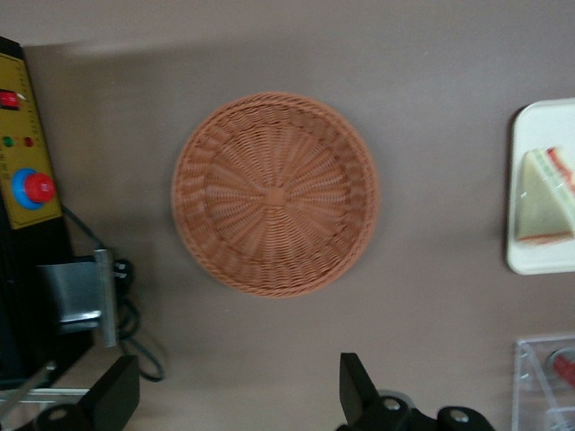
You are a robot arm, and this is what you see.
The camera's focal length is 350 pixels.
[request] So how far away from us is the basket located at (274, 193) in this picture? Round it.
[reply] I'd say 0.53 m.
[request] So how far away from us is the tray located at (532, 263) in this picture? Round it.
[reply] I'd say 0.56 m.
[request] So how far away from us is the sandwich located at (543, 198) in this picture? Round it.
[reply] I'd say 0.54 m.
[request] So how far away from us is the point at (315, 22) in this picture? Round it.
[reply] I'd say 0.50 m.
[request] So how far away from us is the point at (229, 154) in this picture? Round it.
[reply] I'd say 0.52 m.
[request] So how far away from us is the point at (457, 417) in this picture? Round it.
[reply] I'd say 0.10 m.
